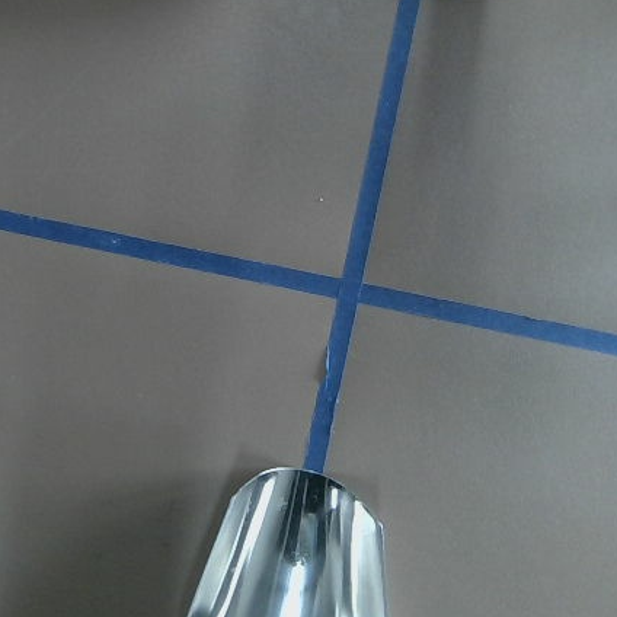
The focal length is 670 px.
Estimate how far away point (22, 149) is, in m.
0.34
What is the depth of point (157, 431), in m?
0.33
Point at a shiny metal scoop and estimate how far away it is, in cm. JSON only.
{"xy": [293, 581], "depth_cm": 30.5}
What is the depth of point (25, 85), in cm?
33.9
